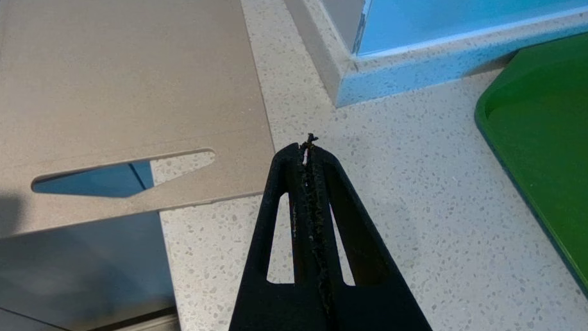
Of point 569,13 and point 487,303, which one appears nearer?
point 487,303

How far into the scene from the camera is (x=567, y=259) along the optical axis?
0.334 m

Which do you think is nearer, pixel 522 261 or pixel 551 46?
pixel 522 261

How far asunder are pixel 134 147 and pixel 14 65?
0.531ft

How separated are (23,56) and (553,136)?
0.517 m

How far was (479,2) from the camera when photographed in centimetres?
35.0

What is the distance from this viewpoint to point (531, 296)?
0.325 meters

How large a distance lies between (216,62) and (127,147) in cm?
12.1

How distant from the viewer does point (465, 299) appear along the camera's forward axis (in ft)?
1.053

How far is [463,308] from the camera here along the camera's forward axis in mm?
318

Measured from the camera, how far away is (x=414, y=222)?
349 millimetres

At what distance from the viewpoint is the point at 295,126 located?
1.259 ft

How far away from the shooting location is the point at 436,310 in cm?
31.5

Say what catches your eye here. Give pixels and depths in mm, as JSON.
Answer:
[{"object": "board", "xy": [122, 62], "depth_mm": 401}]

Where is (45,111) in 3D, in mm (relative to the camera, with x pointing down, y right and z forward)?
(-50, -233, 370)

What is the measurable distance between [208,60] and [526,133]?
1.012 feet

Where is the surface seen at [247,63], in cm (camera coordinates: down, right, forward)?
(-10.1, -4.8, 41.0)
